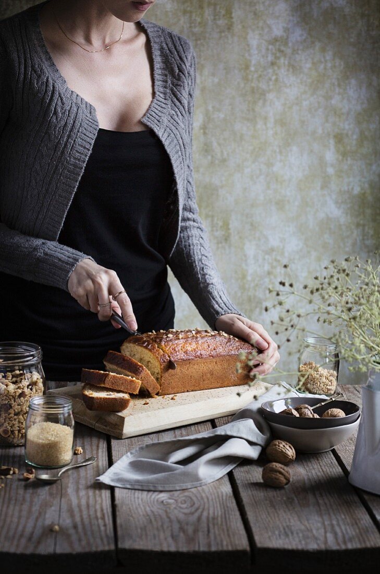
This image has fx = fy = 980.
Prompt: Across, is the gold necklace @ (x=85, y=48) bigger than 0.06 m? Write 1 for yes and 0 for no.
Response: 1

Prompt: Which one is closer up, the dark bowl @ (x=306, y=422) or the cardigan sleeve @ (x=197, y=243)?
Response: The dark bowl

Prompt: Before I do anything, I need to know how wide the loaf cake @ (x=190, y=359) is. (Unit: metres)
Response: 0.11 m

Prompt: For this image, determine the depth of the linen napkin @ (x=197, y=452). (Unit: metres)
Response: 1.36 m

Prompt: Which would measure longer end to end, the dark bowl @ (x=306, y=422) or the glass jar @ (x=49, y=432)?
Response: The dark bowl

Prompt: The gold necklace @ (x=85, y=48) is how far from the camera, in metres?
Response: 1.76 m

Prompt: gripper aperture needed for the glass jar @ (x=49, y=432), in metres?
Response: 0.07 m

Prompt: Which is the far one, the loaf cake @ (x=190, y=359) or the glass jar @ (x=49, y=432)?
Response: The loaf cake

